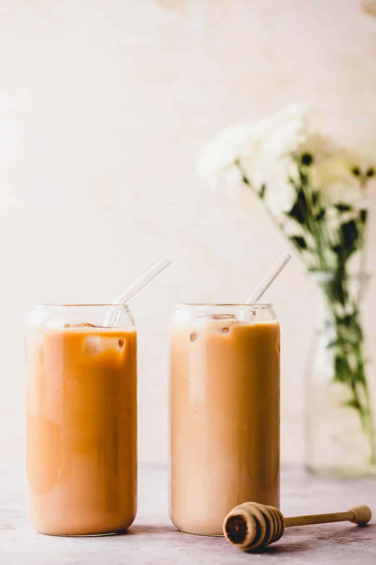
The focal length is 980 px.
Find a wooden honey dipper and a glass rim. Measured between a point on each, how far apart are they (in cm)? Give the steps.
Wooden honey dipper: pixel (274, 524), depth ≈ 59.4 cm
Glass rim: pixel (225, 305), depth ≈ 63.4 cm
Offset in the image plane ≈ 13.4 cm
Depth offset = 63.4 - 59.4 = 4.0 cm
Total distance = sqrt(offset in the image plane^2 + depth offset^2) = sqrt(13.4^2 + 4.0^2) = 14.0 cm
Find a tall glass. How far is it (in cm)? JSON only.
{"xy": [80, 420], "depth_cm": 62.4}
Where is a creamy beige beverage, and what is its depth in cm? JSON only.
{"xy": [222, 413], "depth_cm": 62.6}
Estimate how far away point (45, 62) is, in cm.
90.7
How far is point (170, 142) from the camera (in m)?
0.908
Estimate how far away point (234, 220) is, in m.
0.909
